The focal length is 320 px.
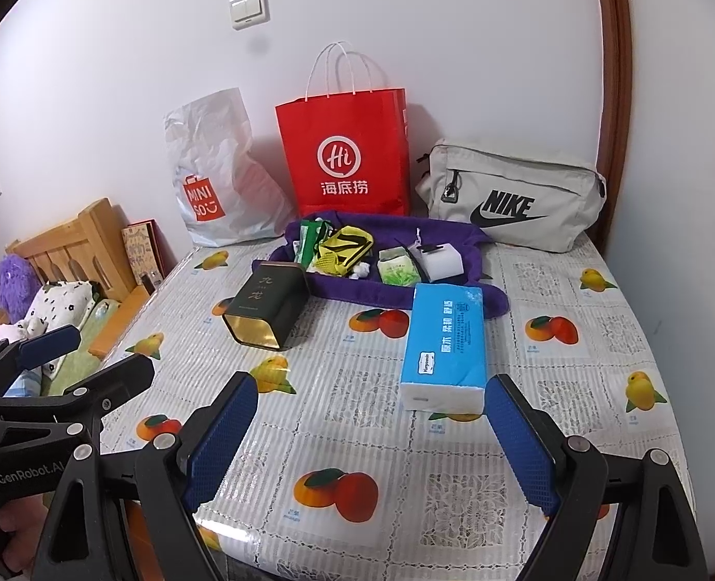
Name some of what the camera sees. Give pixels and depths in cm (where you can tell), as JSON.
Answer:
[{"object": "purple cloth bag", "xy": [365, 290], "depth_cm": 46.2}, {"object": "blue tissue pack", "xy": [443, 346], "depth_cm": 32.1}, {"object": "yellow mesh pouch", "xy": [342, 248]}, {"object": "dark tea tin", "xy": [267, 305], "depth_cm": 40.4}]

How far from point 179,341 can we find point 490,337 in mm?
473

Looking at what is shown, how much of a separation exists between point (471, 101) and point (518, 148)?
0.16 meters

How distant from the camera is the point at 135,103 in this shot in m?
0.62

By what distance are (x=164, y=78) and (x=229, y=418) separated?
35.66 inches

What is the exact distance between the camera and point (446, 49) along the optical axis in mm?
497

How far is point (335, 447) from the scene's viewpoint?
1.008ft

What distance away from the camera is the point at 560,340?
36.6cm

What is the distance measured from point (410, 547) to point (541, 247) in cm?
53.4

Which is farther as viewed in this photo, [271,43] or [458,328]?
[271,43]

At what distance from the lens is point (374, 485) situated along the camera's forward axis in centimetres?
27.0

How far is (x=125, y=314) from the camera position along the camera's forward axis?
846mm

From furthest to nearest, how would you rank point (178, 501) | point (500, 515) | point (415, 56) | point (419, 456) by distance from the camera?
point (415, 56) > point (419, 456) > point (500, 515) > point (178, 501)

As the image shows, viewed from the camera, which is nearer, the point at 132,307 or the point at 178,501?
the point at 178,501

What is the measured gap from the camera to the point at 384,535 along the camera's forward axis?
22.7 cm

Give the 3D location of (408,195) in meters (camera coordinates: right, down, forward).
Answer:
(0.104, -0.198, 0.633)

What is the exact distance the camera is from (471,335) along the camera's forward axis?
32.8cm

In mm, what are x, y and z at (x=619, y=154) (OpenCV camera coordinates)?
(597, -315, 495)
